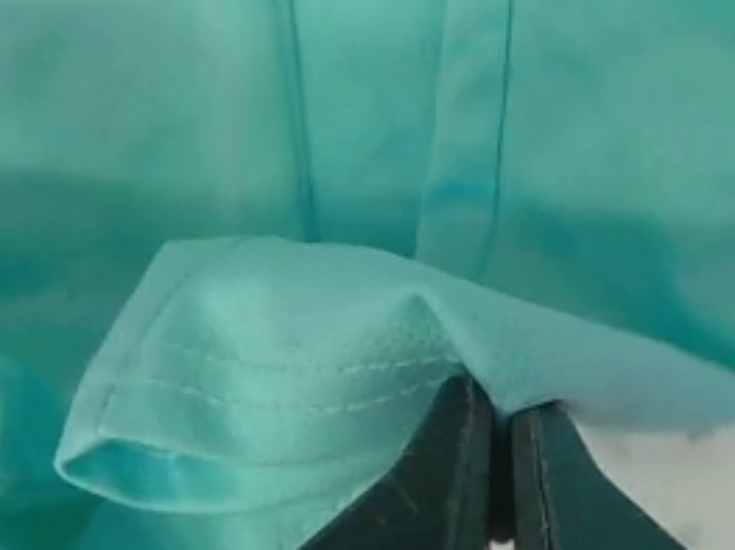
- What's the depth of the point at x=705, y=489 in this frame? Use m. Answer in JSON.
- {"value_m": 0.249}
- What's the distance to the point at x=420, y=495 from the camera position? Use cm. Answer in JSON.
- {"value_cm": 10.0}
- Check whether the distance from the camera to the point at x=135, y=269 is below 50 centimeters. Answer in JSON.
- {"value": true}
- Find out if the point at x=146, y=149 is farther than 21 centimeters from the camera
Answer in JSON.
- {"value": true}
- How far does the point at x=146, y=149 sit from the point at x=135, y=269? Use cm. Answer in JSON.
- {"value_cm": 3.1}
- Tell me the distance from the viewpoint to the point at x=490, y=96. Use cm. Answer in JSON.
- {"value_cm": 23.9}
